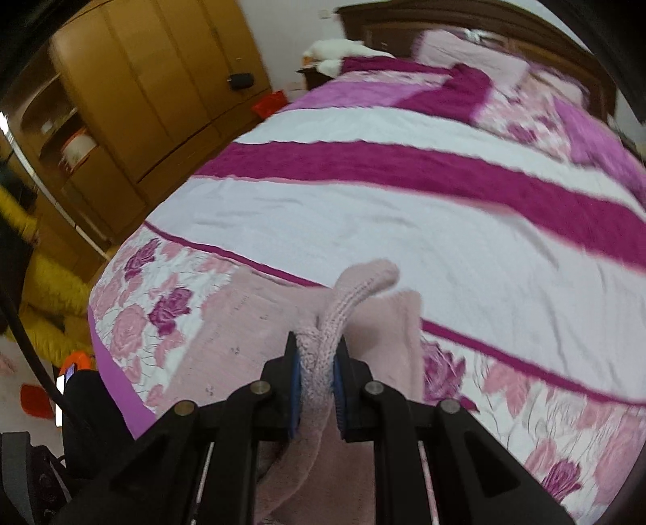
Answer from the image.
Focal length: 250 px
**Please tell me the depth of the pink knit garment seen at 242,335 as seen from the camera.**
Its depth is about 283 millimeters.

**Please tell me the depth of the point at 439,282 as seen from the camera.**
Its depth is about 258 millimeters.

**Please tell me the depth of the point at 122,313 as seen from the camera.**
Its depth is about 379 millimeters.

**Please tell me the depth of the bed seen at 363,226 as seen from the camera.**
Its depth is about 338 millimeters.

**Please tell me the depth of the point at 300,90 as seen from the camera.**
Its depth is about 1848 millimeters.

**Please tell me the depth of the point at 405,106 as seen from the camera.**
Its depth is about 571 millimeters.

